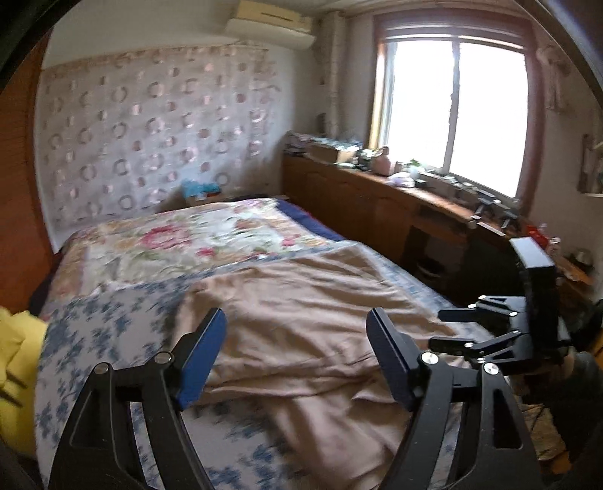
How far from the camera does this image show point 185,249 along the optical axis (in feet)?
3.080

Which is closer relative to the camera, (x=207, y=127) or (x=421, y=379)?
(x=421, y=379)

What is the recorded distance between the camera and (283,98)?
6.111ft

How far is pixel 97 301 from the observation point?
278 millimetres

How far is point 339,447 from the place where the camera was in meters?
0.164

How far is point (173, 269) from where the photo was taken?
80.0cm

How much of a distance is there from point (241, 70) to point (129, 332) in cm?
213.3

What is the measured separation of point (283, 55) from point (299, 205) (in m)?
1.528

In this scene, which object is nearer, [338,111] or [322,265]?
[322,265]

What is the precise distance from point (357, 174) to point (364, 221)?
345 mm

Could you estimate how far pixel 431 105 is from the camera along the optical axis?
1.329m

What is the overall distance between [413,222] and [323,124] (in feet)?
4.712

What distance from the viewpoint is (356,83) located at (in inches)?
65.60

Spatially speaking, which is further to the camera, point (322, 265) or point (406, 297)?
point (322, 265)

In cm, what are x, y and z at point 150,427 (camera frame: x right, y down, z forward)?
(-3.9, 4.6, 4.0)

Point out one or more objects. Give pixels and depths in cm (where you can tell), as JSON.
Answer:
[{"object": "floral bed cover", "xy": [113, 320], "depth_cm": 25.6}, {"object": "beige garment", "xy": [309, 320], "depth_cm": 31.3}, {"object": "window", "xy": [452, 109]}, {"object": "yellow cloth", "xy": [15, 362]}, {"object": "long wooden cabinet", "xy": [377, 211], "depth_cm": 151.9}]

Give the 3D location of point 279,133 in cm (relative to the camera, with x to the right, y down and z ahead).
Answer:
(-15.1, -115.4, 203.7)

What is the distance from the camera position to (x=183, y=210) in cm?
129.6
